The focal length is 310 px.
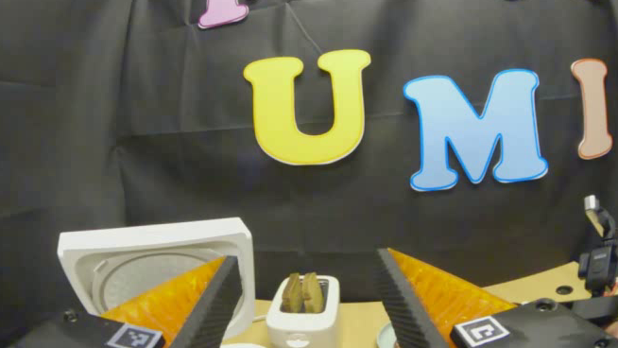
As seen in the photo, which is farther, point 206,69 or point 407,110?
point 206,69

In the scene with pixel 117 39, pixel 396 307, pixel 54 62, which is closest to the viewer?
pixel 396 307

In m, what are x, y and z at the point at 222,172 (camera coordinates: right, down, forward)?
(-0.249, 0.000, 0.849)

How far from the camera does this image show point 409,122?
71.4 cm

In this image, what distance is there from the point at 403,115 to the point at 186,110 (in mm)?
634

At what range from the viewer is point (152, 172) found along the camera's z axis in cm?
89.7

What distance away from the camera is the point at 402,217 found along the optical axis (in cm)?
75.4

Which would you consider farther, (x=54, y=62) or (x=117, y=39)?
(x=117, y=39)

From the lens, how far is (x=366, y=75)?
2.412 feet

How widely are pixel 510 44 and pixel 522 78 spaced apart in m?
0.105

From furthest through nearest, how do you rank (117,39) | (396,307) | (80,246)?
(117,39), (80,246), (396,307)

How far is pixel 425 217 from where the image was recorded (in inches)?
29.07

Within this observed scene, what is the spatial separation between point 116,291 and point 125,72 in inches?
35.71

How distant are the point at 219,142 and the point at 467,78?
0.709 m

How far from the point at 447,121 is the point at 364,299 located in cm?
61.1

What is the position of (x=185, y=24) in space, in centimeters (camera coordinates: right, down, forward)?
(-42.1, -56.1, 83.8)

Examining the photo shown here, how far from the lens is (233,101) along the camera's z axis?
826 mm

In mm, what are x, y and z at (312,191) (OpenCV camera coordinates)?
(9, 53, 798)

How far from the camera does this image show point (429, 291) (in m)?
0.111

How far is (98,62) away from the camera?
2.543ft

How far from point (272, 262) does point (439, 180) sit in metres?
0.532

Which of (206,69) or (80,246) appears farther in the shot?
(206,69)

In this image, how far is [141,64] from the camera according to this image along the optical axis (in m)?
0.867
